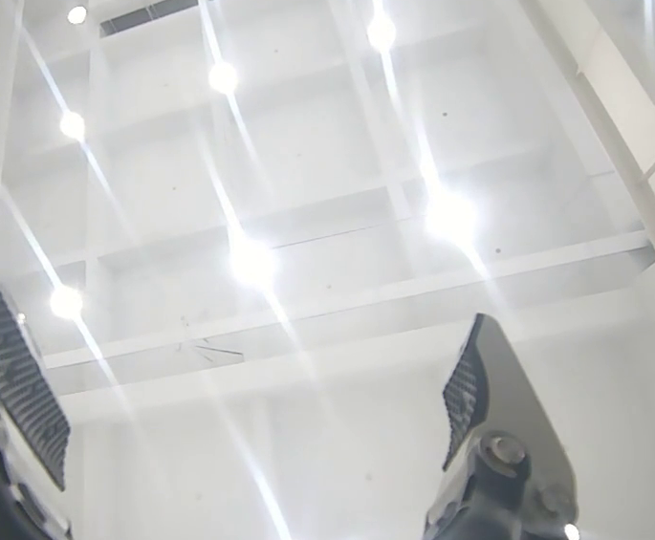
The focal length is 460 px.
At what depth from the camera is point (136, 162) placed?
247.16 inches

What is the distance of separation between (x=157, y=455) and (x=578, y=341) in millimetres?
4536

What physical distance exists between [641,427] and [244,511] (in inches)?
155.62

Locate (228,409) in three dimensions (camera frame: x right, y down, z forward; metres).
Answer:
(-1.065, 1.539, 4.869)

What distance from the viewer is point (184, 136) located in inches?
252.63

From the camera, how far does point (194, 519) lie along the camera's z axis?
4552 millimetres

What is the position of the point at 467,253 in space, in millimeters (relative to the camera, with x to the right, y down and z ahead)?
(1587, -180, 5680)

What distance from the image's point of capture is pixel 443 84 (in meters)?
6.54

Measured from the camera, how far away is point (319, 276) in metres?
5.65

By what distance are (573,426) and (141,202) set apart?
5.63 m

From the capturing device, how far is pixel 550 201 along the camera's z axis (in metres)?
5.94

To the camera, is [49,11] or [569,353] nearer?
[569,353]

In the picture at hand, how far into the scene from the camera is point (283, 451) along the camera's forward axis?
4.78 meters

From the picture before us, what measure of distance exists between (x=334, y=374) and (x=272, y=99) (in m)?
3.98

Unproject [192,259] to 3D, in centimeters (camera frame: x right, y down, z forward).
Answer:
(-173.2, -14.6, 580.5)

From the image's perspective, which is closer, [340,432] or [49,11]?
[340,432]

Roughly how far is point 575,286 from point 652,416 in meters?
1.46

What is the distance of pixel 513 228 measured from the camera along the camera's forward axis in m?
5.81

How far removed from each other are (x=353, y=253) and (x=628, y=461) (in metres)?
3.39

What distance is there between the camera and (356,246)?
18.971ft
